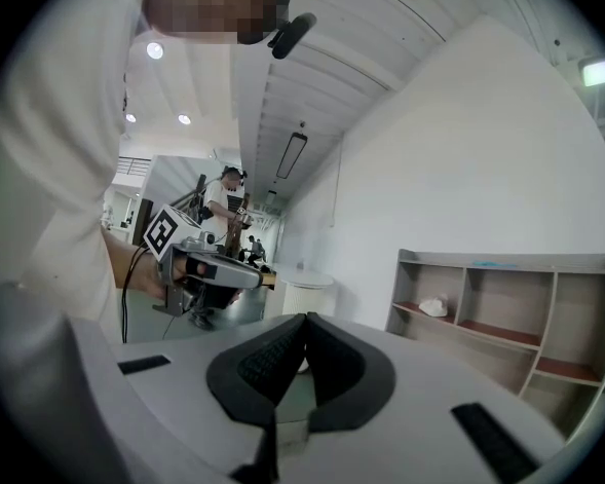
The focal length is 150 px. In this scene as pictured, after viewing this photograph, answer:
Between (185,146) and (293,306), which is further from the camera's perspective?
(185,146)

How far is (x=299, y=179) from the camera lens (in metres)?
3.326

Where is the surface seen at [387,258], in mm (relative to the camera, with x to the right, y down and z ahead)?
(540, 107, 903)

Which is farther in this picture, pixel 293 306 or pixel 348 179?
pixel 348 179

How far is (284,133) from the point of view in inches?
78.64

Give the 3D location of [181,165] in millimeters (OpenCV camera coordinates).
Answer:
(-2504, -1534, 2546)

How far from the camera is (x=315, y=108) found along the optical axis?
1495 mm

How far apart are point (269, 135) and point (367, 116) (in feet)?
4.767

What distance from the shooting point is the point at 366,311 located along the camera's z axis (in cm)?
98.3

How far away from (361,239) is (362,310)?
1.787 feet

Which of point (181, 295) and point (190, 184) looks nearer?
point (181, 295)

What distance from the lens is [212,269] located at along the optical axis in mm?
198

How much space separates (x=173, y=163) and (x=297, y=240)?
2817 mm

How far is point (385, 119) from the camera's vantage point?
1045 millimetres

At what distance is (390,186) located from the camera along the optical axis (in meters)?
0.956

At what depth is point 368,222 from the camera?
3.747 ft

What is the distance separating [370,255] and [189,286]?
3.548ft

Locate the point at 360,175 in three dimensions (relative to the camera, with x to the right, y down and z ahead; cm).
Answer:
(54.3, -63.6, 134.3)

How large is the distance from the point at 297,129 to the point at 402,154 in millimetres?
1620

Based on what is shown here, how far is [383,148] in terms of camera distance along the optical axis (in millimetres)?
1057

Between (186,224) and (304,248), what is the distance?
2.279 m

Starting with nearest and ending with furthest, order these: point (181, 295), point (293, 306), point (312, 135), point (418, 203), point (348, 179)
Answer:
1. point (181, 295)
2. point (418, 203)
3. point (293, 306)
4. point (348, 179)
5. point (312, 135)

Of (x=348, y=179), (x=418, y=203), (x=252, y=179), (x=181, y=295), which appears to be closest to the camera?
(x=181, y=295)
